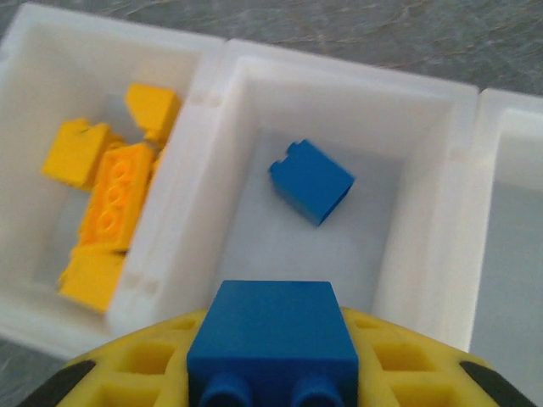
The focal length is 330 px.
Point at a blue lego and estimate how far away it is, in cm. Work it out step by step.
Pixel: (271, 340)
Endpoints: (192, 343), (353, 343)
Span in pixels = 353 - 192 = 161 px
Physical span ≈ 3.2 cm
Distance = focal length × physical span / span in pixels = 330 × 3.2 / 161 = 6.6 cm
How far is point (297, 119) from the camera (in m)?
0.20
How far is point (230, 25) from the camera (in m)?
0.26
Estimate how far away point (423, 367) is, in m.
0.06
